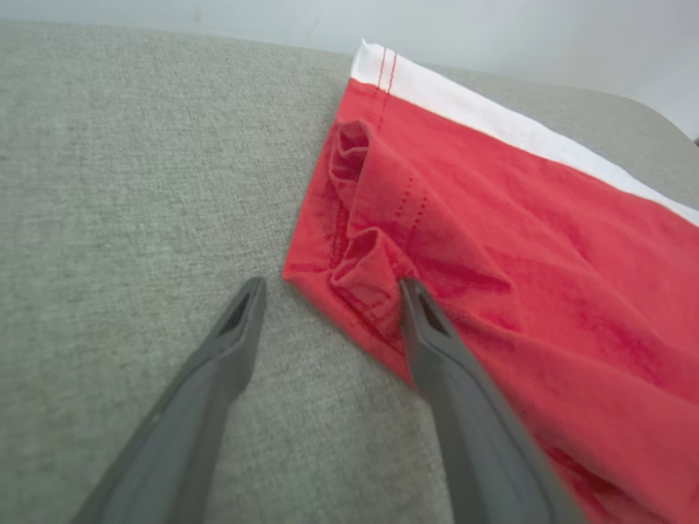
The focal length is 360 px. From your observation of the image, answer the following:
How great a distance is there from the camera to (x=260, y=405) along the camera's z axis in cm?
7.5

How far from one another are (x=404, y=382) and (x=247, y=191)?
6.7 centimetres

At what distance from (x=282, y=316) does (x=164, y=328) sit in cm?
2.6

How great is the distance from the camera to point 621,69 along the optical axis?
0.59 metres

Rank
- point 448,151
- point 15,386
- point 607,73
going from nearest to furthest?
point 15,386, point 448,151, point 607,73

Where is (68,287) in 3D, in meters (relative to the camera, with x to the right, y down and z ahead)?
(-0.060, 0.005, 0.071)

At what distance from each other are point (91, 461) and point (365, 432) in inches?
2.11

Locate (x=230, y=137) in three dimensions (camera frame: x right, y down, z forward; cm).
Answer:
(-3.8, -4.0, 11.1)

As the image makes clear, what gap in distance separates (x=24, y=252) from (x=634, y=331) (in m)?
0.17

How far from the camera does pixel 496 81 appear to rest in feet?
0.74

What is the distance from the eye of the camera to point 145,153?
0.10m

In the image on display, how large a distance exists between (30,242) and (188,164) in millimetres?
43

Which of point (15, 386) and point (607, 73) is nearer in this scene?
point (15, 386)

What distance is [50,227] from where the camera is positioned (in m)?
0.08

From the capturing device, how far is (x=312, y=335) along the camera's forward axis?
0.287 ft

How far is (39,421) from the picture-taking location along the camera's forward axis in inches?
2.33

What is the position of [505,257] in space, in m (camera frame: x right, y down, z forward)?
(0.052, -0.002, 0.122)

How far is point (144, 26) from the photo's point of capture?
26.0cm

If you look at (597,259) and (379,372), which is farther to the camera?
(597,259)

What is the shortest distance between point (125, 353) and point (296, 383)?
0.04 meters

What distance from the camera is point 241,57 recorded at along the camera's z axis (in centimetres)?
13.8

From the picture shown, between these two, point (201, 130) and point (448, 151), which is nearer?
point (201, 130)

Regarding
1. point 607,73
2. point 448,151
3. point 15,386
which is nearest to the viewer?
point 15,386
